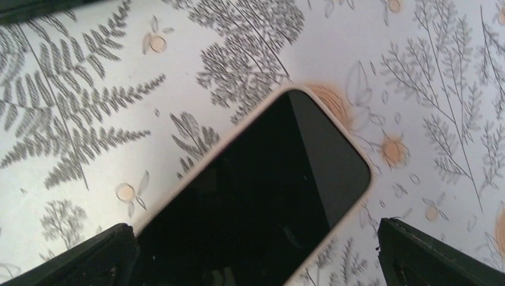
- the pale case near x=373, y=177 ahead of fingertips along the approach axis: 45 mm
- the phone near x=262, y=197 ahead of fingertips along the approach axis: 29 mm
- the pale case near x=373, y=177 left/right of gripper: Right
